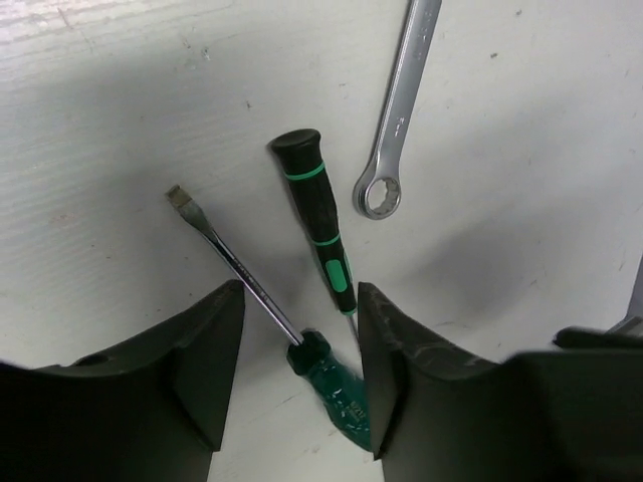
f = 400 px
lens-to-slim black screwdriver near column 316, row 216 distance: 16.8 cm
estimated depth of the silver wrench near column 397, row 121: 17.6 cm
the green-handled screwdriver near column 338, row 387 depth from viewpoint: 20.3 cm
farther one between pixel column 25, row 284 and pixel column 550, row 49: pixel column 550, row 49
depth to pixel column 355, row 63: 16.0 cm
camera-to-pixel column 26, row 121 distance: 11.9 cm
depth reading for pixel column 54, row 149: 12.5 cm
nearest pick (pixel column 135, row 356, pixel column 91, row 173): pixel column 135, row 356
